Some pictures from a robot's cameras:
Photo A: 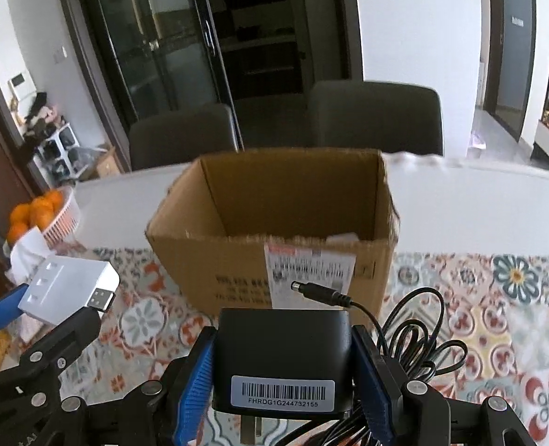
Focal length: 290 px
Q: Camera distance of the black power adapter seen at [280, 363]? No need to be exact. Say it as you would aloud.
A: nine centimetres
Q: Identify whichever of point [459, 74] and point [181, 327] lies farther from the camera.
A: point [459, 74]
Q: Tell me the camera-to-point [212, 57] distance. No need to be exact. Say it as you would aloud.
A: one hundred thirty-five centimetres
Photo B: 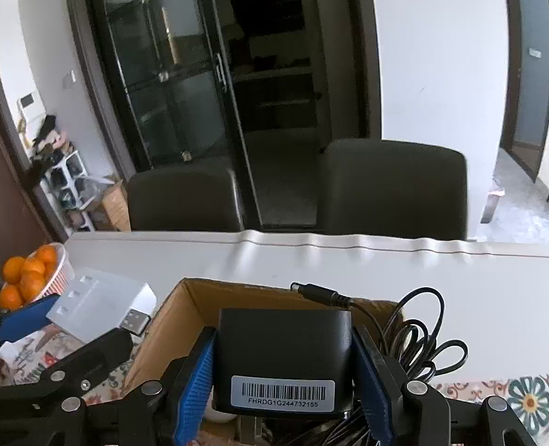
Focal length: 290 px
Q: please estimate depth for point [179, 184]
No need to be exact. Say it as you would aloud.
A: sixty-nine centimetres
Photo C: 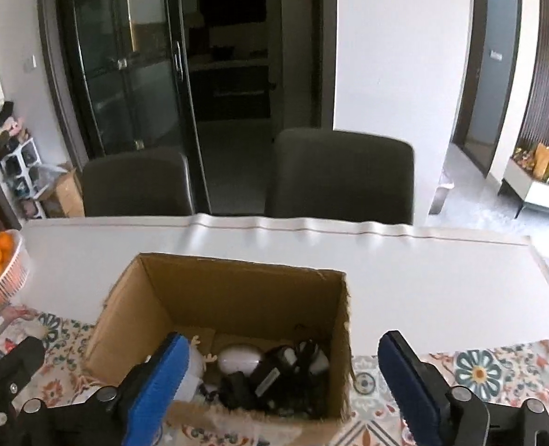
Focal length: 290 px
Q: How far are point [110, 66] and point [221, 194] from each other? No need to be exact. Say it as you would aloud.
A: one hundred eighteen centimetres
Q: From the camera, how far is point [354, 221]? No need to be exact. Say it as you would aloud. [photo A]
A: thirty-eight centimetres
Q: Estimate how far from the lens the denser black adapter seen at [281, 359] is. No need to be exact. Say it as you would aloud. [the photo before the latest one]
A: nine centimetres
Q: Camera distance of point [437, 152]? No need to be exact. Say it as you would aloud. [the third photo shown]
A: one hundred twenty-nine centimetres
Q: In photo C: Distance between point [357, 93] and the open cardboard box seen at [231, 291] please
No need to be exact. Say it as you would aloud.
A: one hundred sixteen centimetres
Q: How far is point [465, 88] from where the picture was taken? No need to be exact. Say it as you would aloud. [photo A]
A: one hundred ten centimetres
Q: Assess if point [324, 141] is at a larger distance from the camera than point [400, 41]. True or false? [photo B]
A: true
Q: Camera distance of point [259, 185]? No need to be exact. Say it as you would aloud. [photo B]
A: two hundred thirty-three centimetres
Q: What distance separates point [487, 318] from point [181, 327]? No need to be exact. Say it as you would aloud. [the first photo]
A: forty-one centimetres
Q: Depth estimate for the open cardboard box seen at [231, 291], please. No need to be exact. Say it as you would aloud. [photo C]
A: thirty-one centimetres
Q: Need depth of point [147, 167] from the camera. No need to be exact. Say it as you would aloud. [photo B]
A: one hundred seventy-six centimetres
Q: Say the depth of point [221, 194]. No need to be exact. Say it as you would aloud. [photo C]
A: two hundred four centimetres
